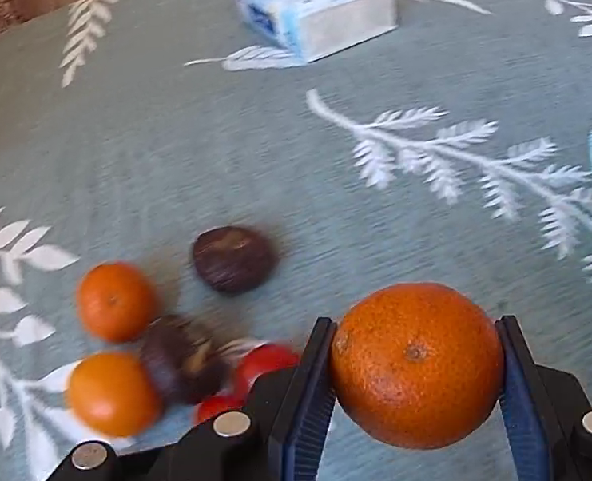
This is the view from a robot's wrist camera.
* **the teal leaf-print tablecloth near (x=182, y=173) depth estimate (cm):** 30.6
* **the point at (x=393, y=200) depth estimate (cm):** 26.2
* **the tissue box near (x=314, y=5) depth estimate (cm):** 33.8
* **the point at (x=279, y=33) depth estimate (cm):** 37.3
